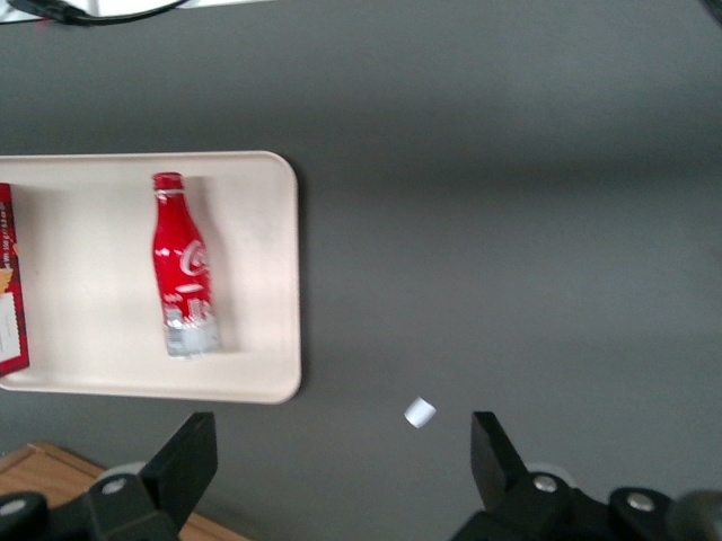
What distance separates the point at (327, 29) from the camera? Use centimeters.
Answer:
44.3 centimeters
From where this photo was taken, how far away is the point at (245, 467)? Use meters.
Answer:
0.495 meters
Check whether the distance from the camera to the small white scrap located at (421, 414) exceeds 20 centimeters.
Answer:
Yes
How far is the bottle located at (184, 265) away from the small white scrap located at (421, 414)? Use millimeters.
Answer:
295 millimeters
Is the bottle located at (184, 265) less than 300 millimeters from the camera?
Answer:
No
